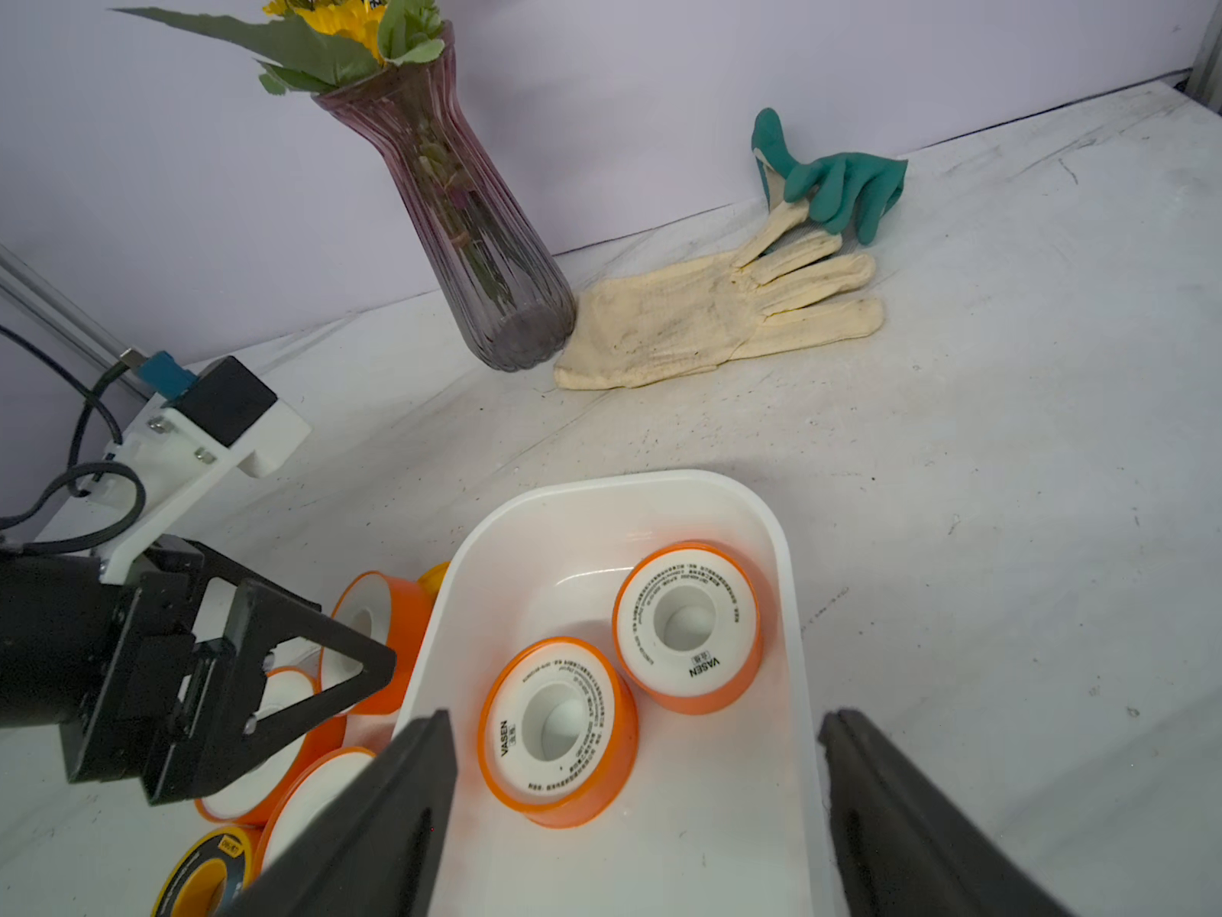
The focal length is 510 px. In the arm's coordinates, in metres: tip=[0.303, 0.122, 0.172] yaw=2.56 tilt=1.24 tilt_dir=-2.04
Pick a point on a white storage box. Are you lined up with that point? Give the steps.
White storage box: pixel (707, 838)
Spot straight below the gripper: (754, 864)
Error right in the picture ≈ -0.018 m
Error up in the picture ≈ 0.009 m
Picture right, in the arm's axes = (cos(yaw), sin(yaw)) = (cos(2.56), sin(2.56)) = (-0.836, 0.549)
Picture up, in the arm's axes = (-sin(yaw), cos(yaw)) = (-0.549, -0.836)
Move = error right × picture right + error up × picture up = -0.018 × (-0.836, 0.549) + 0.009 × (-0.549, -0.836) = (0.010, -0.017) m
Goal = tip + move = (0.303, 0.122) + (0.010, -0.017) = (0.313, 0.105) m
Length of the move = √(0.010² + (-0.017)²) = 0.01972 m
Lined up (within 0.02 m)? 0.01972 < 0.02, so yes
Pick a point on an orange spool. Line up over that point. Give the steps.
Orange spool: pixel (559, 714)
Spot straight below the gripper: (754, 864)
Error right in the picture ≈ -0.083 m
Error up in the picture ≈ 0.055 m
Picture right, in the arm's axes = (cos(yaw), sin(yaw)) = (cos(2.56), sin(2.56)) = (-0.836, 0.549)
Picture up, in the arm's axes = (-sin(yaw), cos(yaw)) = (-0.549, -0.836)
Move = error right × picture right + error up × picture up = -0.083 × (-0.836, 0.549) + 0.055 × (-0.549, -0.836) = (0.039, -0.092) m
Goal = tip + move = (0.303, 0.122) + (0.039, -0.092) = (0.342, 0.030) m
Length of the move = √(0.039² + (-0.092)²) = 0.100 m
Lined up already (within 0.02 m)? 0.100 ≥ 0.02, so no
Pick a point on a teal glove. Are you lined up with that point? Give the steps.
Teal glove: pixel (855, 179)
Spot straight below the gripper: (754, 864)
Error right in the picture ≈ 0.142 m
Error up in the picture ≈ 0.375 m
Picture right, in the arm's axes = (cos(yaw), sin(yaw)) = (cos(2.56), sin(2.56)) = (-0.836, 0.549)
Picture up, in the arm's axes = (-sin(yaw), cos(yaw)) = (-0.549, -0.836)
Move = error right × picture right + error up × picture up = 0.142 × (-0.836, 0.549) + 0.375 × (-0.549, -0.836) = (-0.325, -0.236) m
Goal = tip + move = (0.303, 0.122) + (-0.325, -0.236) = (-0.022, -0.114) m
Length of the move = √((-0.325)² + (-0.236)²) = 0.402 m
Lined up (within 0.02 m)? 0.402 ≥ 0.02, so no
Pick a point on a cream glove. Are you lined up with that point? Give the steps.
Cream glove: pixel (738, 303)
Spot straight below the gripper: (754, 864)
Error right in the picture ≈ 0.041 m (measured parallel to the ground, though from here the point appears left of the landing spot)
Error up in the picture ≈ 0.324 m
Picture right, in the arm's axes = (cos(yaw), sin(yaw)) = (cos(2.56), sin(2.56)) = (-0.836, 0.549)
Picture up, in the arm's axes = (-sin(yaw), cos(yaw)) = (-0.549, -0.836)
Move = error right × picture right + error up × picture up = 0.041 × (-0.836, 0.549) + 0.324 × (-0.549, -0.836) = (-0.212, -0.248) m
Goal = tip + move = (0.303, 0.122) + (-0.212, -0.248) = (0.091, -0.126) m
Length of the move = √((-0.212)² + (-0.248)²) = 0.326 m
Lined up (within 0.02 m)? 0.326 ≥ 0.02, so no
